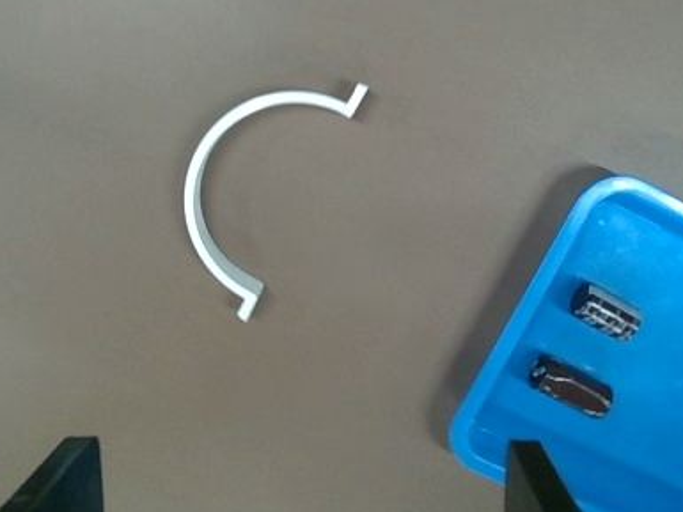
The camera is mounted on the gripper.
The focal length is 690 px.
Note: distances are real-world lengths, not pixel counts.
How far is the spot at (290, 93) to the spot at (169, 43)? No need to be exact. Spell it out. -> Ten centimetres
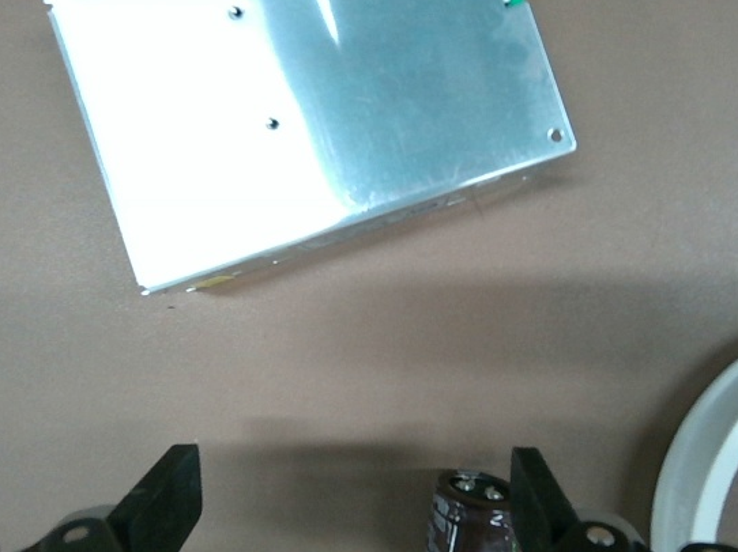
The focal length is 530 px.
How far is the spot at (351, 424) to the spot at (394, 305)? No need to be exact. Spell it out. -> Four centimetres
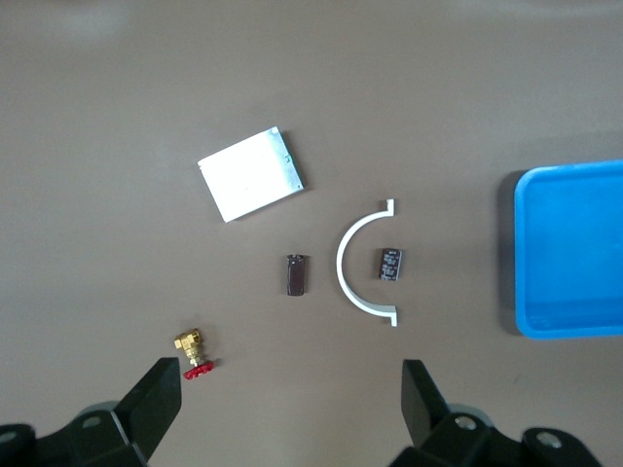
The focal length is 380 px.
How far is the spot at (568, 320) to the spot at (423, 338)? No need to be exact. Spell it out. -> Twenty-three centimetres
